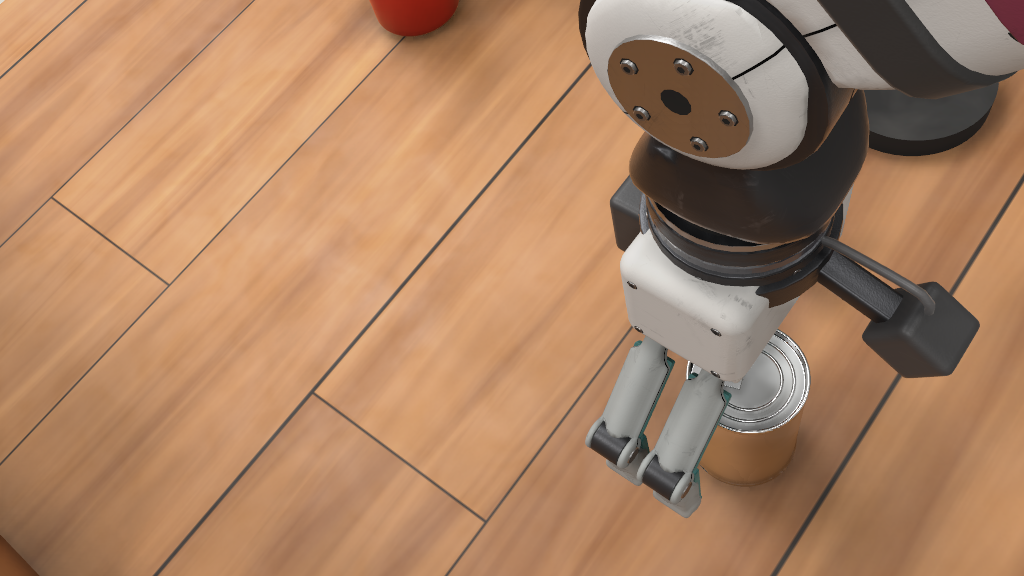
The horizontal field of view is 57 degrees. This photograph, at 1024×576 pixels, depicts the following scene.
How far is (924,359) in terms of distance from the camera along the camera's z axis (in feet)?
1.01

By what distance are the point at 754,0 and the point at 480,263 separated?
40.9cm

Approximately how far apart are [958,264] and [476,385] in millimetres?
289

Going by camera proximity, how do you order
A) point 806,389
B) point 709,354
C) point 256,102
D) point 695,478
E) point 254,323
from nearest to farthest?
point 709,354, point 695,478, point 806,389, point 254,323, point 256,102

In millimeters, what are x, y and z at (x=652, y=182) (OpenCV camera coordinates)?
(43, -32, 287)

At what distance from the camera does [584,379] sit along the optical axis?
1.812ft

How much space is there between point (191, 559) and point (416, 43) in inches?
15.45

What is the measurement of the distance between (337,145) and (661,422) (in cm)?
30.7

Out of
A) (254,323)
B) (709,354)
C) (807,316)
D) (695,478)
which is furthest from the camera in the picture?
(254,323)

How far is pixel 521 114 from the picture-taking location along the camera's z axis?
0.66m

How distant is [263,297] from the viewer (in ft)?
2.04

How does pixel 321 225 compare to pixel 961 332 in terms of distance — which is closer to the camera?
pixel 961 332

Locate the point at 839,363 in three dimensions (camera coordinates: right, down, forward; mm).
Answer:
(184, 42, 529)

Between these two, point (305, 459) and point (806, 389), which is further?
point (305, 459)

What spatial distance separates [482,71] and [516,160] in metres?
0.09

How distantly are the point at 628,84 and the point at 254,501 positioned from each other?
0.40 metres

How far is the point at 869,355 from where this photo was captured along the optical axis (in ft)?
1.73

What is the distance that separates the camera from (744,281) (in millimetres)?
312

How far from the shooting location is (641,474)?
384 millimetres

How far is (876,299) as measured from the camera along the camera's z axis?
1.041 feet

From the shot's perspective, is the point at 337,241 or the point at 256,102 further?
the point at 256,102

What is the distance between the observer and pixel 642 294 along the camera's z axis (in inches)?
13.13

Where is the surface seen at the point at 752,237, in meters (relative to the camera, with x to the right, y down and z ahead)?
(0.071, -0.015, 0.280)
